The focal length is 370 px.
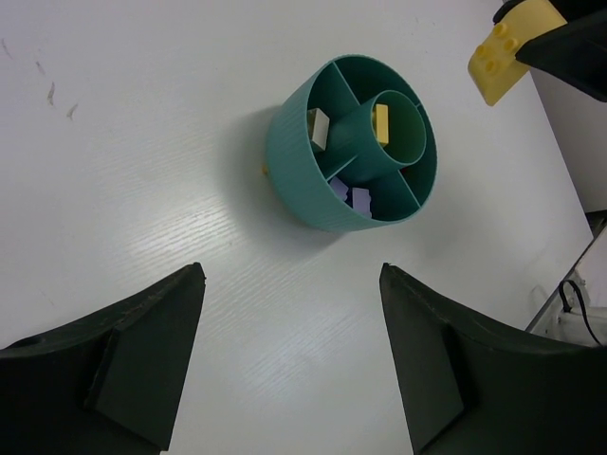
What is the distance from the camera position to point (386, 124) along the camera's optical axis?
11.33 inches

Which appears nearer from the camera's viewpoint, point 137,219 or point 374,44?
point 137,219

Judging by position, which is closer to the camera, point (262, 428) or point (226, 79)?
point (262, 428)

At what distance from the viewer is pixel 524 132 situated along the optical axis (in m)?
0.640

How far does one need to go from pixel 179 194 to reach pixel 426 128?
0.238 meters

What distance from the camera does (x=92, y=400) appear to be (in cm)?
7.4

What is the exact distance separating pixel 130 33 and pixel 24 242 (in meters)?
0.190

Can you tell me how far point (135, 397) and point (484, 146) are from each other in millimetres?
595

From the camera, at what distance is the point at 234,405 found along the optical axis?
12.22 inches

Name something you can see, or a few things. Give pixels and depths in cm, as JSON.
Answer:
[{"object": "off-white brick", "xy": [319, 128], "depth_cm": 31.4}]

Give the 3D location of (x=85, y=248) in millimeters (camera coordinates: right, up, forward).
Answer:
(-163, -16, 271)

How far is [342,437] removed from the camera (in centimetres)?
36.0

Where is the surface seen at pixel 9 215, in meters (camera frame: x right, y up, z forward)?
(-0.203, 0.008, 0.250)

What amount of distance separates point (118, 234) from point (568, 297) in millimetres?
685

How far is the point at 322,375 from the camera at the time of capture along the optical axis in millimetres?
359

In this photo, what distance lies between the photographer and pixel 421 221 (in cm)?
46.6

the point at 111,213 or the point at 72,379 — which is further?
the point at 111,213

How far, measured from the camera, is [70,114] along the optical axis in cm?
27.9
